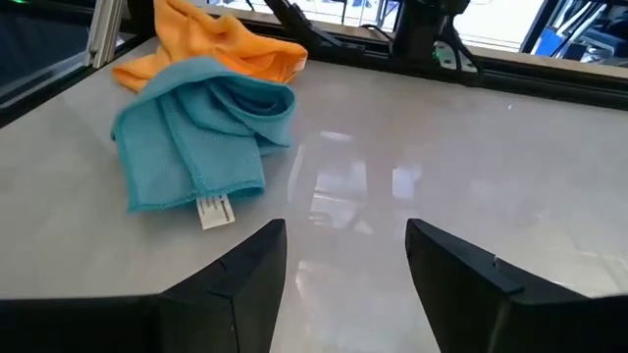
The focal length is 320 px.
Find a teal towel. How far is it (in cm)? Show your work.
Position in the image: (208, 117)
Endpoints: (116, 141), (291, 118)
Size in the image = sqrt((291 - 116)**2 + (141 - 118)**2) = 177 px
Physical size ~ 11.8 cm
Depth = focal length * physical size / size in the image = 320 * 11.8 / 177 = 21.3 cm
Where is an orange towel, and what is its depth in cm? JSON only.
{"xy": [194, 34], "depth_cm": 34.2}
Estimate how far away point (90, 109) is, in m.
0.291
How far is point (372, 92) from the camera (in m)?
0.375
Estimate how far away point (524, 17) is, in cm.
232.5
